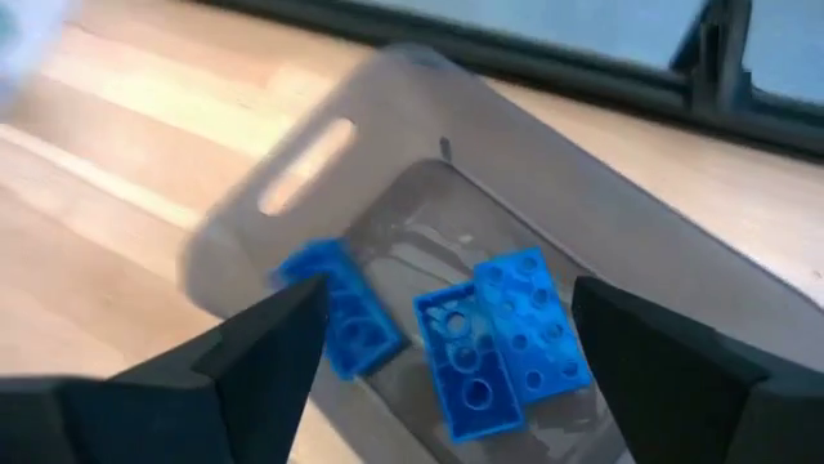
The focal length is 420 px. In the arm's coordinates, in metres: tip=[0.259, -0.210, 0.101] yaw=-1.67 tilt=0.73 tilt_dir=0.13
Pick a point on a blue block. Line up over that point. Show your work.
Blue block: at (479, 400)
Spot straight below the gripper: (467, 329)
Offset right in the image ≈ 0.004 m
Offset up in the image ≈ -0.027 m
Image right, in the arm's axes = (cos(yaw), sin(yaw)) = (cos(-1.67), sin(-1.67)) = (-0.099, -0.995)
Image up, in the arm's axes = (-sin(yaw), cos(yaw)) = (0.995, -0.099)
Move = offset right × image right + offset up × image up = 0.004 × (-0.099, -0.995) + (-0.027) × (0.995, -0.099) = (-0.027, -0.001) m
Goal = tip + move = (0.259, -0.210) + (-0.027, -0.001) = (0.232, -0.211) m
Length of the move = √((-0.027)² + (-0.001)²) = 0.027 m
Lined up before moving (within 0.02 m)? 0.027 ≥ 0.02, so no
